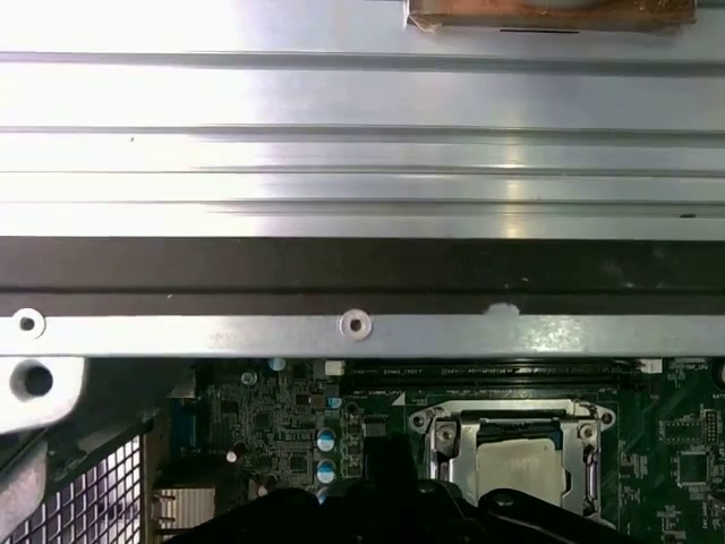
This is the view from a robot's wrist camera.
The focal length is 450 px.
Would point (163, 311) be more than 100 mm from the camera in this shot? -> No
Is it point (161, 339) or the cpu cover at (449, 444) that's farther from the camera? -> The cpu cover at (449, 444)
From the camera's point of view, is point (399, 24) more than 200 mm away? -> Yes
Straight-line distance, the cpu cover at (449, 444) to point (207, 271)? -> ~178 mm
